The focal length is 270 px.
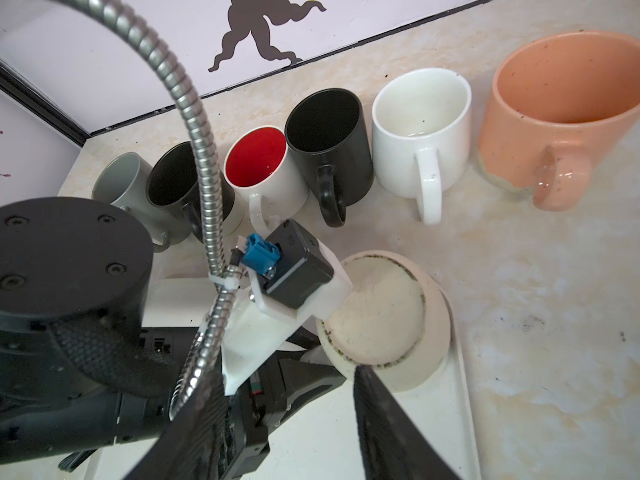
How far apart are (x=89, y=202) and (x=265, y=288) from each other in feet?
0.289

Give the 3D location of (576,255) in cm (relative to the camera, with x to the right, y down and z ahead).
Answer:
(20.9, 1.1, 25.1)

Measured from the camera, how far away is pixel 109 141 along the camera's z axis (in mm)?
592

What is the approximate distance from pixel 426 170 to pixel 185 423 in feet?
0.755

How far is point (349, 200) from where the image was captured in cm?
31.6

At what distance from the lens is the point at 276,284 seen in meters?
0.123

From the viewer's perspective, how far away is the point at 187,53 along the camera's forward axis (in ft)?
1.628

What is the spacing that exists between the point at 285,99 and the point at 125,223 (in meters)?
0.402

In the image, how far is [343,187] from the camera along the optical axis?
290 mm

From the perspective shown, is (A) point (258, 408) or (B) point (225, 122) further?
(B) point (225, 122)

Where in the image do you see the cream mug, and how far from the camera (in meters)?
[379,317], 0.179 meters

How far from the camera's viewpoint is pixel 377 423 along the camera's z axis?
7.7 cm

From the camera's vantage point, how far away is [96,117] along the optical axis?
62.4cm

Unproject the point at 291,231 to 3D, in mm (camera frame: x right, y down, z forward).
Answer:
(-15, -4, 134)

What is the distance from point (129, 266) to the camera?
9.9 cm

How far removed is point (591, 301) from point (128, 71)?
2.595ft

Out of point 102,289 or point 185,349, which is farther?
point 185,349
